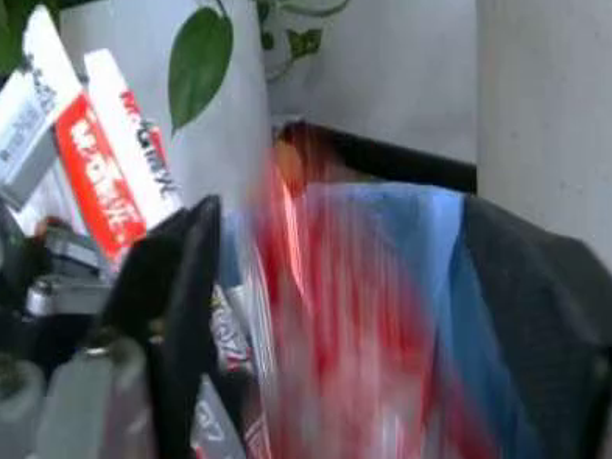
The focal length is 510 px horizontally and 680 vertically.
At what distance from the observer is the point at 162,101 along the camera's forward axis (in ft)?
2.125

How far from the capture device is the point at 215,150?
71.1 cm

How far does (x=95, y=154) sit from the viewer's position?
165mm

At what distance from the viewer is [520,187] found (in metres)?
0.319

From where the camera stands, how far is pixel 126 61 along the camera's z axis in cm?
60.4

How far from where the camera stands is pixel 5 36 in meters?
0.476

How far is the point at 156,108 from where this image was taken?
0.647m
